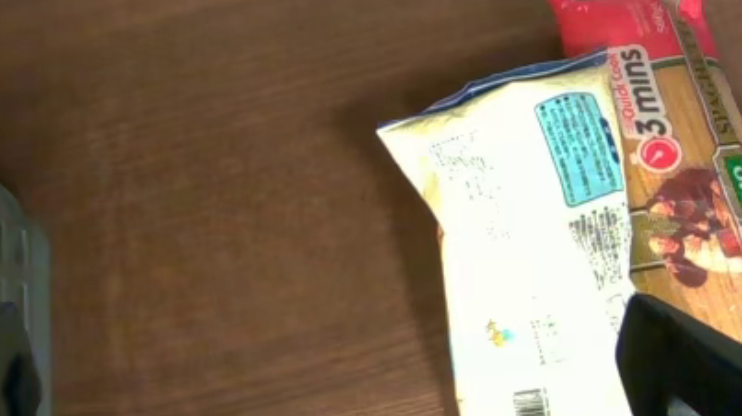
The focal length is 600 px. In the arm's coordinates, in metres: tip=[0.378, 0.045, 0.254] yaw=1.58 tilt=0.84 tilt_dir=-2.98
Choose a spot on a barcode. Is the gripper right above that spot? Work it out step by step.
Barcode: at (529, 398)
Going straight down, the gripper lands at: (401, 347)
Gap right in the image ≈ 0.066 m
Gap up in the image ≈ -0.025 m
Image right, in the arm's axes = (cos(yaw), sin(yaw)) = (cos(1.58), sin(1.58)) = (-0.009, 1.000)
Image up, in the arm's axes = (-sin(yaw), cos(yaw)) = (-1.000, -0.009)
Move = gap right * image right + gap up * image up = 0.066 * (-0.009, 1.000) + (-0.025) * (-1.000, -0.009) = (0.024, 0.066) m
Goal = tip + move = (0.378, 0.045) + (0.024, 0.066) = (0.402, 0.111) m
Distance to move = sqrt(0.024^2 + 0.066^2) = 0.070 m
Lined up (within 0.02 m)? 0.070 >= 0.02, so no
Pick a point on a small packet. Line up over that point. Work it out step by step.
Small packet: at (507, 153)
Going straight down, the gripper lands at: (401, 347)
Gap right in the image ≈ 0.063 m
Gap up in the image ≈ 0.098 m
Image right, in the arm's axes = (cos(yaw), sin(yaw)) = (cos(1.58), sin(1.58)) = (-0.009, 1.000)
Image up, in the arm's axes = (-sin(yaw), cos(yaw)) = (-1.000, -0.009)
Move = gap right * image right + gap up * image up = 0.063 * (-0.009, 1.000) + 0.098 * (-1.000, -0.009) = (-0.099, 0.062) m
Goal = tip + move = (0.378, 0.045) + (-0.099, 0.062) = (0.279, 0.107) m
Distance to move = sqrt((-0.099)^2 + 0.062^2) = 0.117 m
Lined up before the move (within 0.02 m)? 0.117 >= 0.02, so no
